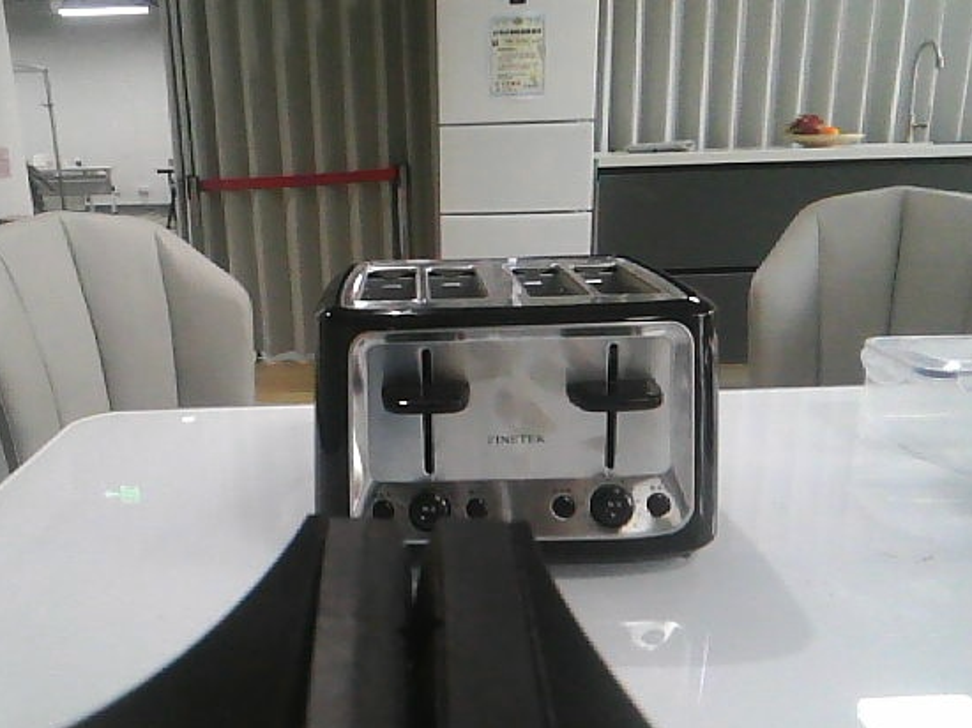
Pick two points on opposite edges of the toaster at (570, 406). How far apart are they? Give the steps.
Physical size ≈ 24.7 cm
Endpoints: (317, 406), (714, 406)
Size in the image = 714 − 317 = 397 px
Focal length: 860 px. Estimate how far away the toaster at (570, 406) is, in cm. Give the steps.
Depth = focal length × physical size ÷ size in the image = 860 × 24.7 ÷ 397 = 53.5 cm
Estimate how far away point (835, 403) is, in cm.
88.8
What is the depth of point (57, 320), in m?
1.461
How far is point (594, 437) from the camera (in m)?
0.545
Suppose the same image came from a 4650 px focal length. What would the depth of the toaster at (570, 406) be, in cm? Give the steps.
Depth = focal length × physical size ÷ size in the image = 4650 × 24.7 ÷ 397 = 289.3 cm
